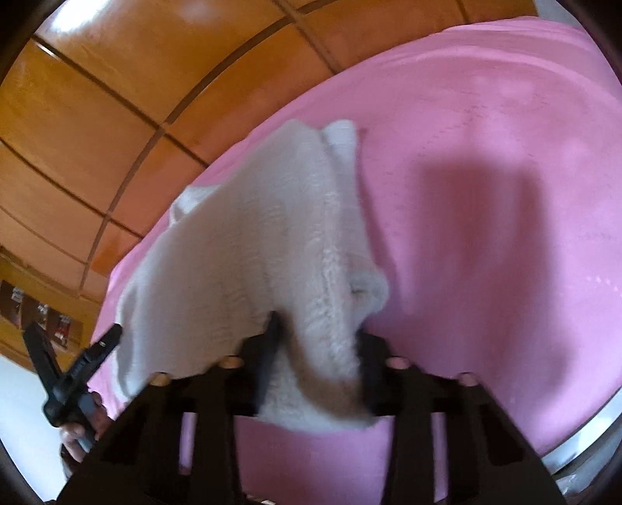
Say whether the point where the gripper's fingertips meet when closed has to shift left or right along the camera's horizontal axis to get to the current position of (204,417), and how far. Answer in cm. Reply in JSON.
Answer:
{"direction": "left", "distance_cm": 3.1}

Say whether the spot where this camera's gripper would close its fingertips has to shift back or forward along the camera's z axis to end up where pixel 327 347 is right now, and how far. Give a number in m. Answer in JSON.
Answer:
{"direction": "back", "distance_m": 0.033}

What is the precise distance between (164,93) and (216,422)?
1.873 ft

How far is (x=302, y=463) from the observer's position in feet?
0.39

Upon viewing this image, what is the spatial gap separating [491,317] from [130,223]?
34.09 inches

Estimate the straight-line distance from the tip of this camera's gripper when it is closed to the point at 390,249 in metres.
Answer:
0.07

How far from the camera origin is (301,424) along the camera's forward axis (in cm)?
9.4

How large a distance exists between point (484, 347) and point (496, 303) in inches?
0.94

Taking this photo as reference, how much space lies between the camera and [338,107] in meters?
0.28

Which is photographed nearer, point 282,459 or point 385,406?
point 385,406

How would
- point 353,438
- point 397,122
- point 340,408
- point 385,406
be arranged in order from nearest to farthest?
point 385,406 < point 340,408 < point 353,438 < point 397,122

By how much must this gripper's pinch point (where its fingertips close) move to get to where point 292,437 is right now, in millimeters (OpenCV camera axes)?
(-14, 85, 2)

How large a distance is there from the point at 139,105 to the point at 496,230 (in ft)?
2.06

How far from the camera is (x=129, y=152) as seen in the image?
0.42 metres

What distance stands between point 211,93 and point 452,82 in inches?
17.55

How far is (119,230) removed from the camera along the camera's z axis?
616 mm

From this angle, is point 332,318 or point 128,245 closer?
point 332,318

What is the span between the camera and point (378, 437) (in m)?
0.11

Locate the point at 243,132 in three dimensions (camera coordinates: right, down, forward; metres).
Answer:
(-0.156, -0.291, 0.477)

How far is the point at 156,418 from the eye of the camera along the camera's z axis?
48mm

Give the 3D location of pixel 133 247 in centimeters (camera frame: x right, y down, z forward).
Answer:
(-64.5, -4.5, 69.6)

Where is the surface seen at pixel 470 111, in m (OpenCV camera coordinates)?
(0.140, -0.131, 0.145)

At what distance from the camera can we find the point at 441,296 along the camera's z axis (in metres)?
0.12

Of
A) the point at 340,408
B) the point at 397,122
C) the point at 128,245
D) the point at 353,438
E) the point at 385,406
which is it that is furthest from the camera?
the point at 128,245

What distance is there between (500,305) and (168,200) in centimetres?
73.1

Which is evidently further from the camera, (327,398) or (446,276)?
(446,276)

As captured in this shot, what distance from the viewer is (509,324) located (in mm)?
87
